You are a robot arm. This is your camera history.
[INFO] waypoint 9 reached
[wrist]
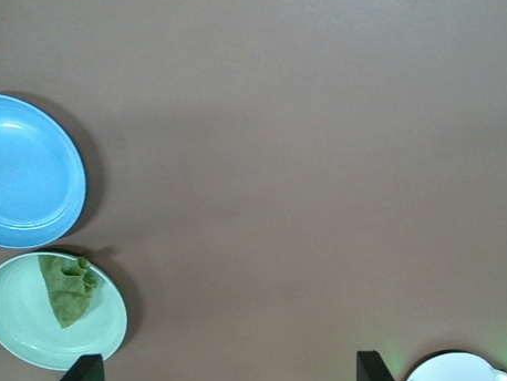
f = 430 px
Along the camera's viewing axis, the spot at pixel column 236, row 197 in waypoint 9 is 560 millimeters out.
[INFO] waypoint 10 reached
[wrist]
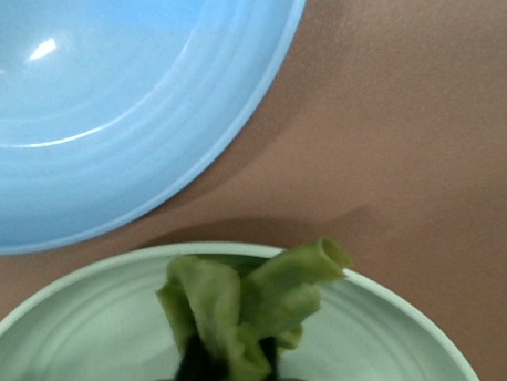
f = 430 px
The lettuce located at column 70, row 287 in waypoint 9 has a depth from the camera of 570 millimeters.
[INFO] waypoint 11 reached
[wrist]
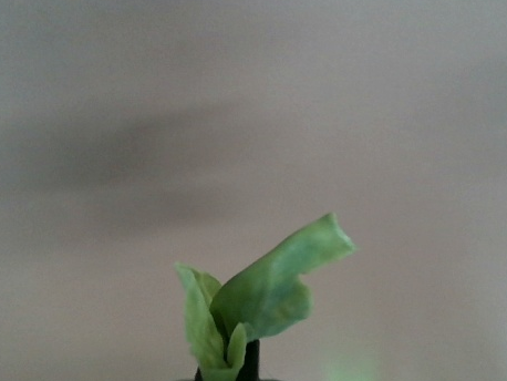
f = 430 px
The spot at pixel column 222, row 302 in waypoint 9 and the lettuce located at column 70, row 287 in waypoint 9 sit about 209 millimeters from each other.
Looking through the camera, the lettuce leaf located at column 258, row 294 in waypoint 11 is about 141 millimeters away.
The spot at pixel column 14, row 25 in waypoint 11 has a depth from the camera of 309 millimeters.
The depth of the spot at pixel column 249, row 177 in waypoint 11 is 381 millimeters.
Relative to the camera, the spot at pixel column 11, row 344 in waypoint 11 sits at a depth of 492 millimeters.
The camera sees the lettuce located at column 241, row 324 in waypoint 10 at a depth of 125 millimeters.
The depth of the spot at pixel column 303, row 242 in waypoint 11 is 153 millimeters.
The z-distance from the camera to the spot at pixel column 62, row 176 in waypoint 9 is 542 millimeters.
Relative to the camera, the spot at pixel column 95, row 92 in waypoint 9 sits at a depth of 515 millimeters.
